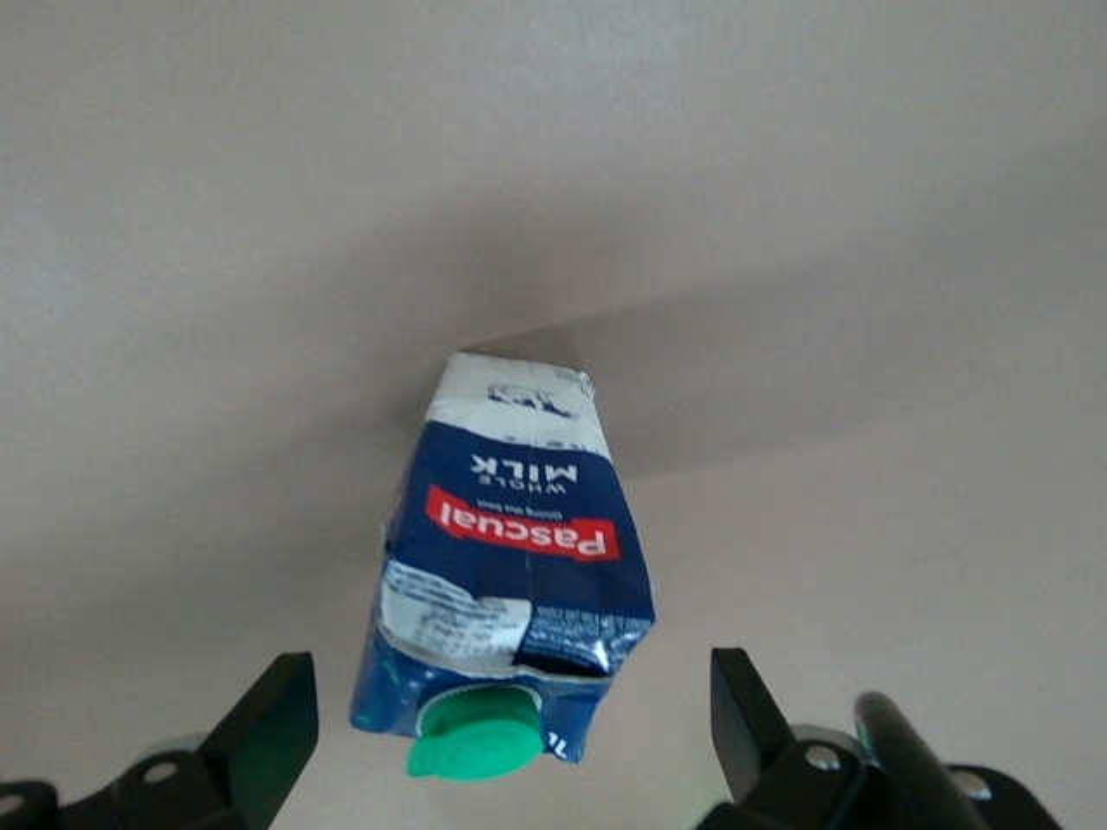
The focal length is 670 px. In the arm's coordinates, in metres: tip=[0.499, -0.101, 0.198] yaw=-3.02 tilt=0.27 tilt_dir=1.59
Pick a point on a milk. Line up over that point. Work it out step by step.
Milk: at (512, 554)
Where the gripper would land: (513, 657)
Gap right in the image ≈ -0.001 m
Gap up in the image ≈ 0.013 m
Image right, in the arm's axes = (cos(yaw), sin(yaw)) = (cos(-3.02), sin(-3.02)) = (-0.993, -0.121)
Image up, in the arm's axes = (-sin(yaw), cos(yaw)) = (0.121, -0.993)
Move = gap right × image right + gap up × image up = -0.001 × (-0.993, -0.121) + 0.013 × (0.121, -0.993) = (0.003, -0.013) m
Target = tip + move = (0.499, -0.101) + (0.003, -0.013) = (0.502, -0.114) m
Distance to move = √(0.003² + (-0.013)²) = 0.013 m
Lined up before moving (within 0.02 m)? 0.013 < 0.02, so yes
